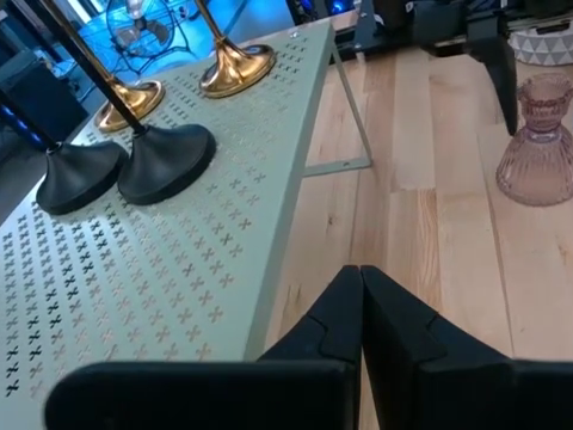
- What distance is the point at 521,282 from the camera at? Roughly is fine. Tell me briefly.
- The depth of the point at 521,282 is 11 inches.
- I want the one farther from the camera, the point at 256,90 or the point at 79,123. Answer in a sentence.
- Between the point at 256,90 and the point at 79,123, the greater distance from the camera belongs to the point at 79,123.
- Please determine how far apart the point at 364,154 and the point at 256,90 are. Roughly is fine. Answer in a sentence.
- The distance separating the point at 364,154 and the point at 256,90 is roughly 7 inches.
